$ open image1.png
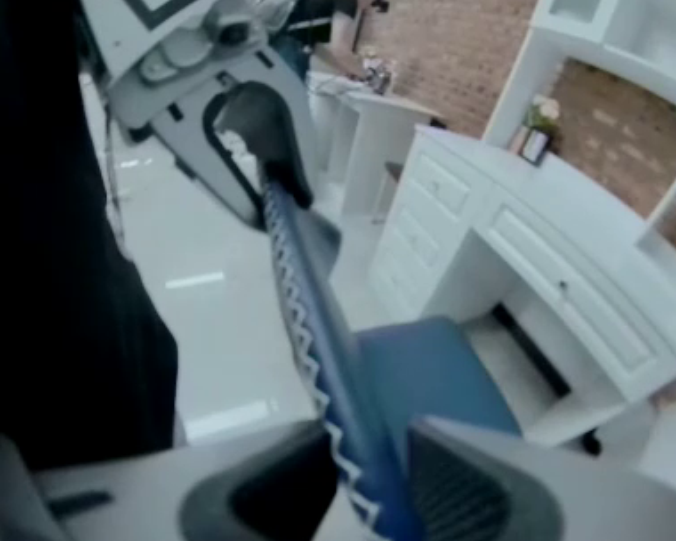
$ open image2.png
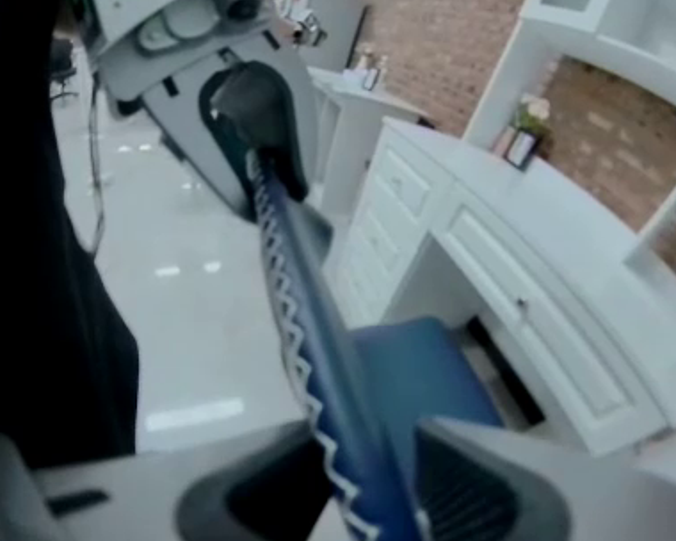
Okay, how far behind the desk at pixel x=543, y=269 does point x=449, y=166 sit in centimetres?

21.0 cm farther.

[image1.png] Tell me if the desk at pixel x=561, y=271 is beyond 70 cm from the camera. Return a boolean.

False

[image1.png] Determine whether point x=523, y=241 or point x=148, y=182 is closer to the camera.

Looks like point x=523, y=241.

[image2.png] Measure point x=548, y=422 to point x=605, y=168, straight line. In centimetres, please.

Roughly 107.9 cm in a straight line.

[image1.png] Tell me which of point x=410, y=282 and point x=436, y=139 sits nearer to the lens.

Point x=436, y=139 is the nearer one.

